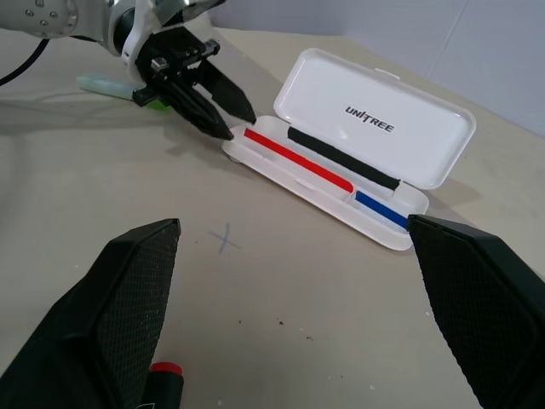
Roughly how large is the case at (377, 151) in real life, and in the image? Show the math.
True size ≈ 18.0 cm
Endpoints: (278, 96), (438, 185)
Size in the image = sqrt((438 - 278)^2 + (185 - 96)^2) = 183 px
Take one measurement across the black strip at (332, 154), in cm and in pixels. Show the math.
True size ≈ 11.9 cm
Endpoints: (288, 132), (397, 186)
Size in the image = sqrt((397 - 288)^2 + (186 - 132)^2) = 122 px
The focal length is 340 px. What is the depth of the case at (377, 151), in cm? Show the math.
Distance = focal length * true size / size in the image = 340 * 18.0 / 183 = 33.4 cm
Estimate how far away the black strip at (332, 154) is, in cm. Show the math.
Distance = focal length * true size / size in the image = 340 * 11.9 / 122 = 33.2 cm
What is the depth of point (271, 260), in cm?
24.4
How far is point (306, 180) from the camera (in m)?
0.301
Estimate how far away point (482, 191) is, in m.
0.401
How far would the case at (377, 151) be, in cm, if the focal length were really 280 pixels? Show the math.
Distance = focal length * true size / size in the image = 280 * 18.0 / 183 = 27.5 cm
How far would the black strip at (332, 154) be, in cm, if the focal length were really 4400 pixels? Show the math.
Distance = focal length * true size / size in the image = 4400 * 11.9 / 122 = 429.2 cm
